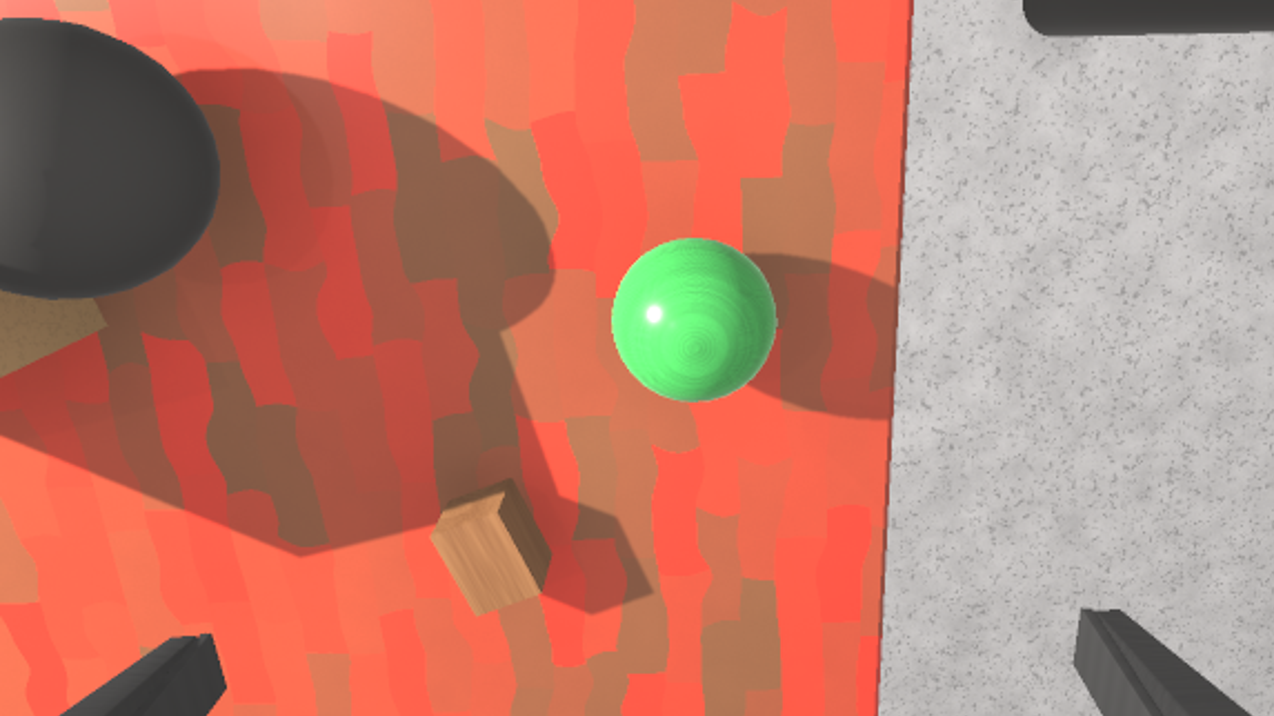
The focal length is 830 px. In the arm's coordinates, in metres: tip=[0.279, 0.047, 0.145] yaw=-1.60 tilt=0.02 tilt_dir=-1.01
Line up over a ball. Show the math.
Ball: at (694, 319)
Spot straight below the gripper: (669, 337)
Gap right in the image ~ 0.006 m
Gap up in the image ~ 0.004 m
Image right, in the arm's axes = (cos(yaw), sin(yaw)) = (cos(-1.60), sin(-1.60)) = (-0.029, -1.000)
Image up, in the arm's axes = (-sin(yaw), cos(yaw)) = (1.000, -0.029)
Move = gap right * image right + gap up * image up = 0.006 * (-0.029, -1.000) + 0.004 * (1.000, -0.029) = (0.004, -0.006) m
New position = tip + move = (0.279, 0.047) + (0.004, -0.006) = (0.283, 0.041) m
Distance to move = sqrt(0.004**2 + (-0.006)**2) = 0.007 m
Already lined up (within 0.02 m)? 0.007 < 0.02, so yes
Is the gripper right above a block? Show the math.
Block: at (492, 548)
Spot straight below the gripper: (669, 337)
Gap right in the image ~ -0.058 m
Gap up in the image ~ -0.075 m
Image right, in the arm's axes = (cos(yaw), sin(yaw)) = (cos(-1.60), sin(-1.60)) = (-0.029, -1.000)
Image up, in the arm's axes = (-sin(yaw), cos(yaw)) = (1.000, -0.029)
Move = gap right * image right + gap up * image up = -0.058 * (-0.029, -1.000) + (-0.075) * (1.000, -0.029) = (-0.073, 0.060) m
New position = tip + move = (0.279, 0.047) + (-0.073, 0.060) = (0.206, 0.107) m
Distance to move = sqrt((-0.073)**2 + 0.060**2) = 0.094 m
Lined up (within 0.02 m)? 0.094 >= 0.02, so no
